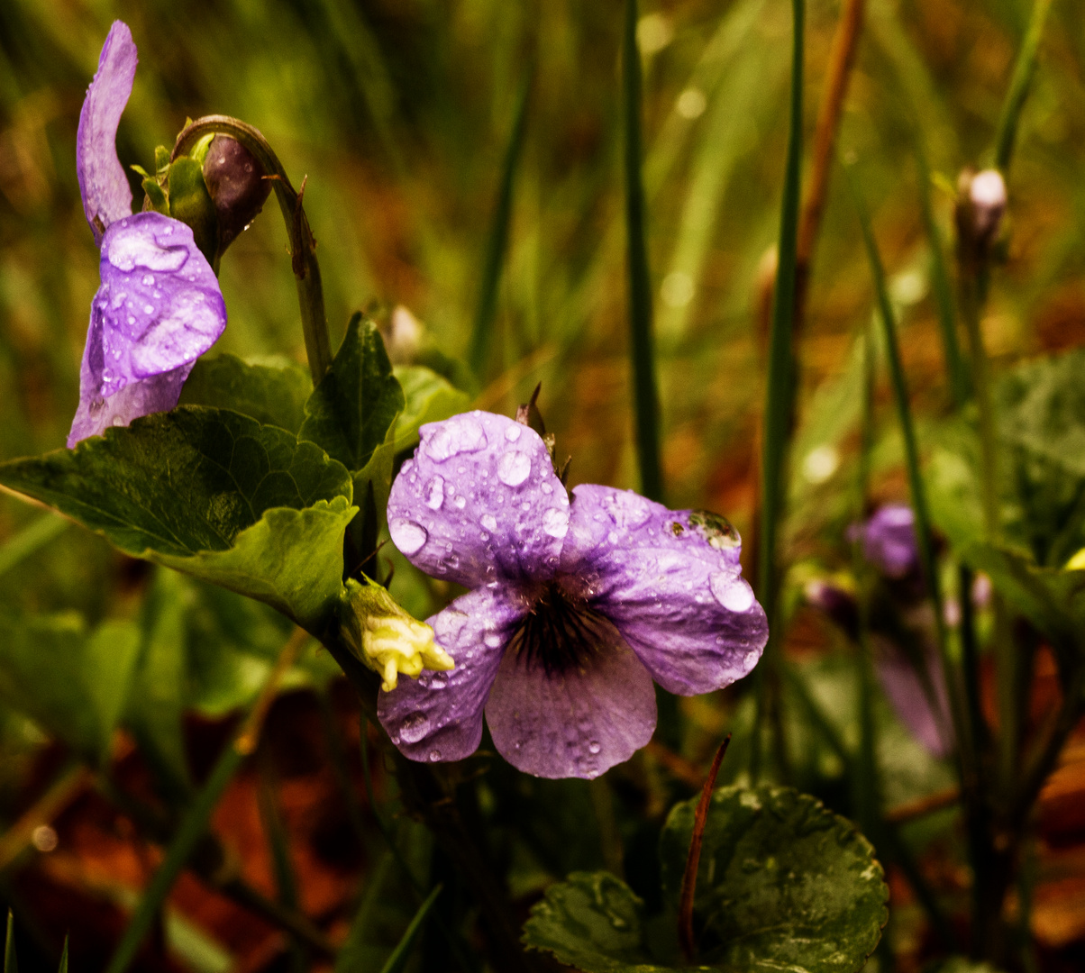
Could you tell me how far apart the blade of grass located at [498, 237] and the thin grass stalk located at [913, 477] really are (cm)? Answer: distance from the blade of grass located at [498, 237] to the thin grass stalk located at [913, 477] is roughly 4.9cm
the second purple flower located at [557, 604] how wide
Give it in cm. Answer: The real width of the second purple flower located at [557, 604] is roughly 2.0cm.
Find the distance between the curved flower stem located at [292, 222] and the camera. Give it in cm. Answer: The distance between the lens and the curved flower stem located at [292, 222] is 8.8cm.
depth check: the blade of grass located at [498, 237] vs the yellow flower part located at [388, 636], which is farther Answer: From the camera's viewpoint, the farther of the blade of grass located at [498, 237] and the yellow flower part located at [388, 636] is the blade of grass.
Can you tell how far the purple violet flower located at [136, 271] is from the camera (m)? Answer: From the lens, the purple violet flower located at [136, 271] is about 0.082m away.
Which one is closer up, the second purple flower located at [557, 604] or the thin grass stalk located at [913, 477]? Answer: Of the two, the second purple flower located at [557, 604] and the thin grass stalk located at [913, 477], the one nearest the camera is the second purple flower.
